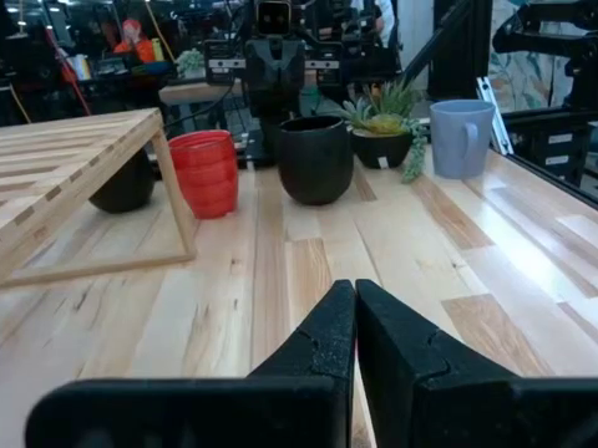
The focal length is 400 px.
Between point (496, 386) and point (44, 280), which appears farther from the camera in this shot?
point (44, 280)

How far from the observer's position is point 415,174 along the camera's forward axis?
24.54 inches

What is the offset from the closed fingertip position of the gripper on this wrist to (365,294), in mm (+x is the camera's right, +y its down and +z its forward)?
(1, -4, -15)

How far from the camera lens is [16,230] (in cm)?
17.4

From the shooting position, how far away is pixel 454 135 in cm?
56.1

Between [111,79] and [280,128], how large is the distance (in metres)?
4.895

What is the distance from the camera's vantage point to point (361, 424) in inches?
10.00

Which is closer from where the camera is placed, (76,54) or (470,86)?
(470,86)

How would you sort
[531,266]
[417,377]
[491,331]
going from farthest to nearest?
[531,266], [491,331], [417,377]

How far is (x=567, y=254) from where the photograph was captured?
38.9 centimetres

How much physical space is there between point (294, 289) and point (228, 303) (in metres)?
0.065

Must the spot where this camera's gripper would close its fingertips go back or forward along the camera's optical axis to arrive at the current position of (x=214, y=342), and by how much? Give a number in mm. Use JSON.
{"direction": "forward", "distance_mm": 231}

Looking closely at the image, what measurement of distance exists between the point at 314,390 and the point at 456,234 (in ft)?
1.491

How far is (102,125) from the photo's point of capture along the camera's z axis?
36.5cm

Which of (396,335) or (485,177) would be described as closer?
(396,335)

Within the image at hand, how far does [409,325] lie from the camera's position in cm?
7.5

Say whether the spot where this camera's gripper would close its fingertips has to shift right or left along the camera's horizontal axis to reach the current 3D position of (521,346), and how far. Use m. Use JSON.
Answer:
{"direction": "right", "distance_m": 0.151}

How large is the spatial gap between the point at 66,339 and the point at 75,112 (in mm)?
5061

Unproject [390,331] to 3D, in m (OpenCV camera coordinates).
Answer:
(0.017, 0.020, 0.073)

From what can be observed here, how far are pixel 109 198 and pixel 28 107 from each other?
4919mm

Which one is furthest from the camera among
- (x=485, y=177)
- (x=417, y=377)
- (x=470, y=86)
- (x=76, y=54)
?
(x=76, y=54)

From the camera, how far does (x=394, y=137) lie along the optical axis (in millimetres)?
642

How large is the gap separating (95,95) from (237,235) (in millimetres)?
5012

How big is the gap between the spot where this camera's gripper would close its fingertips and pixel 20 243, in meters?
0.150

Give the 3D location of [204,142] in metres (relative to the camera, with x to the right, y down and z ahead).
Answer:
(-0.135, -0.118, 0.591)

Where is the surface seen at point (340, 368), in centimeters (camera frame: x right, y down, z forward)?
(0.6, 2.2, 6.0)

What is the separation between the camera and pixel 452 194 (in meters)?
0.554
